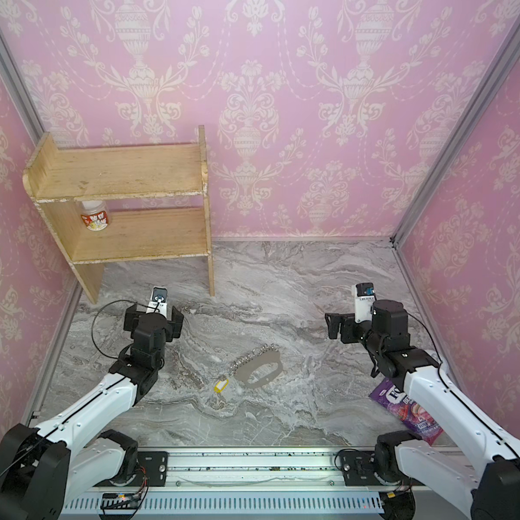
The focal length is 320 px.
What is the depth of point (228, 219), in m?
1.206
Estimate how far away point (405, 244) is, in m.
1.241
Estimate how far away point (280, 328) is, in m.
0.988
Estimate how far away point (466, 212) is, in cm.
93.1
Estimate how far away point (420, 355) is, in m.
0.605
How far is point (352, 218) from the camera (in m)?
1.205
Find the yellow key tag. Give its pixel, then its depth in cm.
(219, 386), 87.3 cm
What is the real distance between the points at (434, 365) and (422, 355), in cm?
2.9
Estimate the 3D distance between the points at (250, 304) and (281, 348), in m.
0.177
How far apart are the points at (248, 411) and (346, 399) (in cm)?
26.3
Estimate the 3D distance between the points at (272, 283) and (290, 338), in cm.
21.2
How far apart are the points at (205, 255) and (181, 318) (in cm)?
20.2
